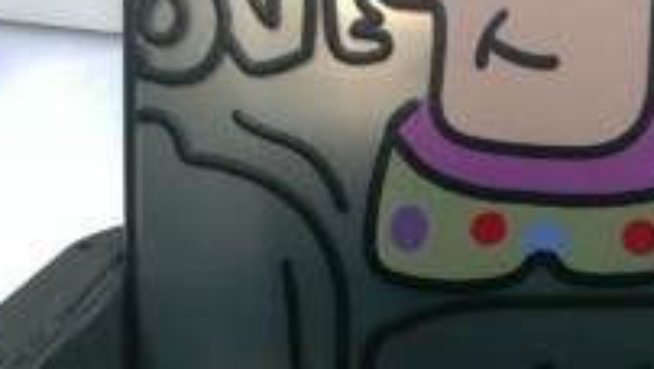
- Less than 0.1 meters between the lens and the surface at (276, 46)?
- yep
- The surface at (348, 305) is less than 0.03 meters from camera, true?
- nope
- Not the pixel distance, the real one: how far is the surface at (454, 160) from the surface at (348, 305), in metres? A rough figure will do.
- About 0.02 meters apart.
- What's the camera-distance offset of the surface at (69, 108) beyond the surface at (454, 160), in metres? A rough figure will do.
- It's 0.17 meters deeper.
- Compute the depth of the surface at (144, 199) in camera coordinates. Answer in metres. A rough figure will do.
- 0.08 meters or so.
